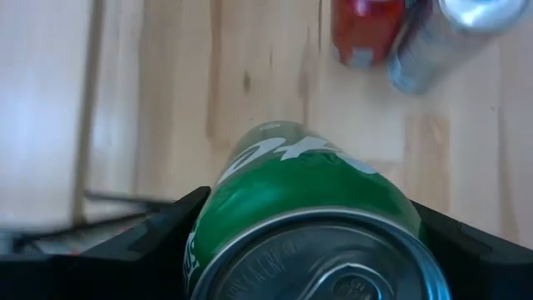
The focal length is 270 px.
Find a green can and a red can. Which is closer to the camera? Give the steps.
Green can: pixel (308, 232), depth ≈ 6.0 cm
Red can: pixel (367, 20), depth ≈ 19.5 cm
Comparison: 6.0 < 19.5
Closer: green can
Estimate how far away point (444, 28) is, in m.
0.167
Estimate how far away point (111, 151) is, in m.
0.349
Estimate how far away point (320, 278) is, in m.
0.061
